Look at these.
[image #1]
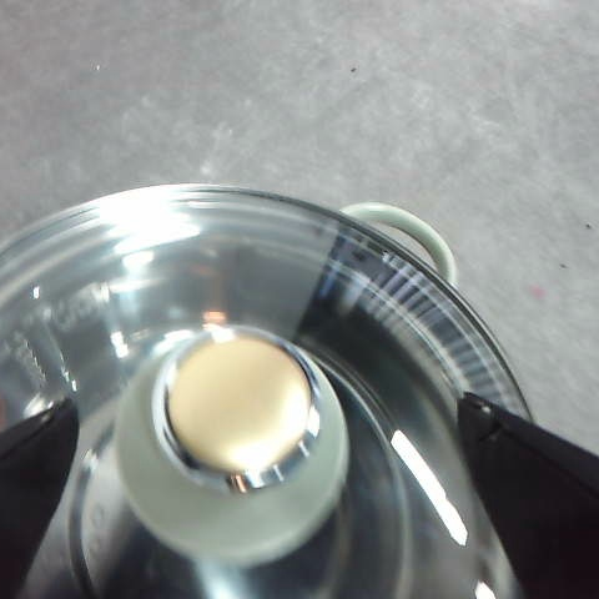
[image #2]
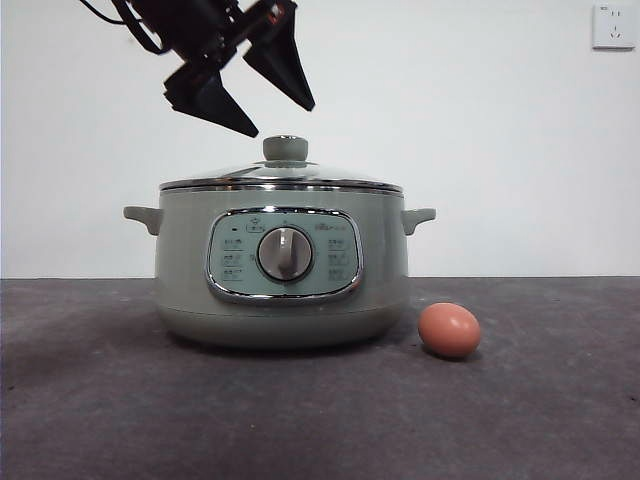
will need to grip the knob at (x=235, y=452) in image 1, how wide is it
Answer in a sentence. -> The physical width of the knob at (x=235, y=452) in image 1 comes out to 0.069 metres.
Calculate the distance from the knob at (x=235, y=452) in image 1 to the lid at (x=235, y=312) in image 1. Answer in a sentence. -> Between the knob at (x=235, y=452) in image 1 and the lid at (x=235, y=312) in image 1, the distance is 0.140 metres.
